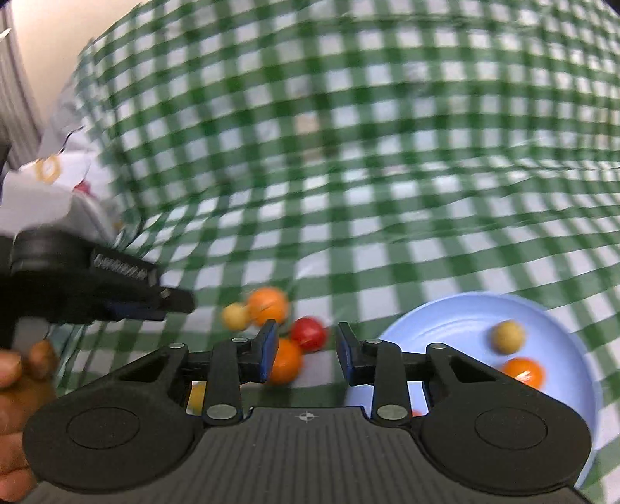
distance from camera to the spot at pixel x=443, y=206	329 mm
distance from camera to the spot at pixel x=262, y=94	382 mm
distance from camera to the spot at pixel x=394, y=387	68 mm
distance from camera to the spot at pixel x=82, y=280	103 mm
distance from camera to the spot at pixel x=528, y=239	259 mm
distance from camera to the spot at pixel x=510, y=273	238 mm
